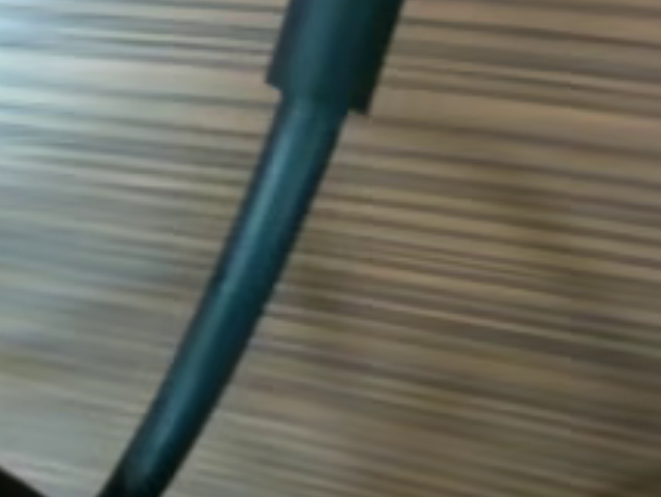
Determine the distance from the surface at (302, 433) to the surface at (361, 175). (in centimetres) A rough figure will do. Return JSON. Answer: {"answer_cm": 3}
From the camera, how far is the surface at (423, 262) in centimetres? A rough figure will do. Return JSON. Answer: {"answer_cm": 12}
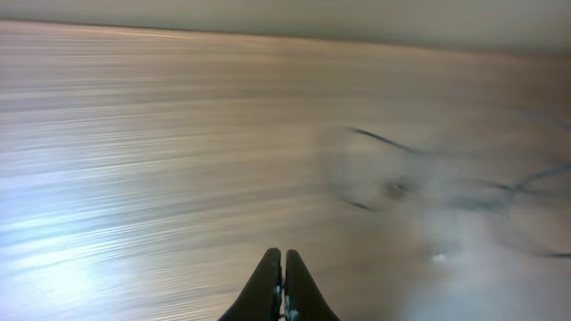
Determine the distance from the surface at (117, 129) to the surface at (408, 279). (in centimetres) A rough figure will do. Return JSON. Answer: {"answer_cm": 41}
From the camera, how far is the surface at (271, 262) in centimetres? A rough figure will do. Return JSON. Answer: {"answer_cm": 8}
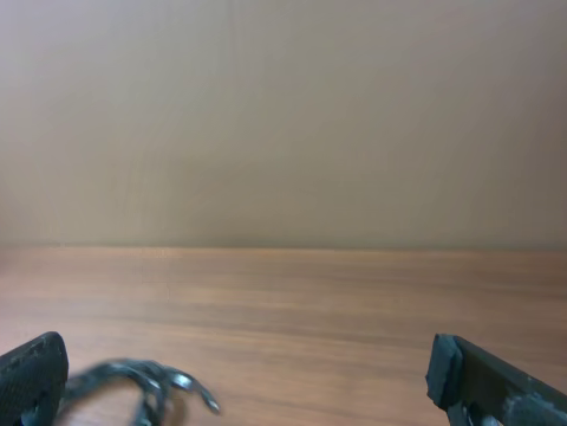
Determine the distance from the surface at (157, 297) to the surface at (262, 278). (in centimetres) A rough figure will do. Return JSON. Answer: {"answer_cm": 16}
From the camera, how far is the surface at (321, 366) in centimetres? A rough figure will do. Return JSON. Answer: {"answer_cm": 39}
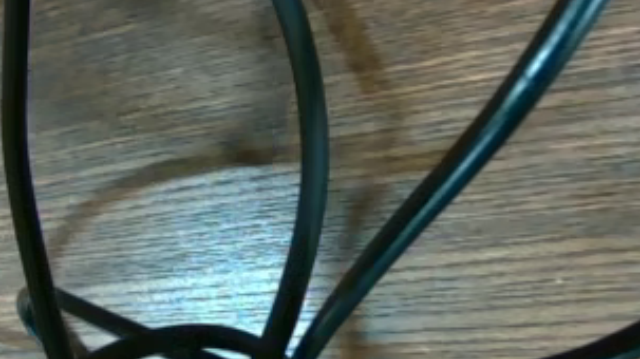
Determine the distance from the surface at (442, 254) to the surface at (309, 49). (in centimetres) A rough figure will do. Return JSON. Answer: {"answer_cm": 4}
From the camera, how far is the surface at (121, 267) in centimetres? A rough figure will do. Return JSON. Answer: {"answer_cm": 14}
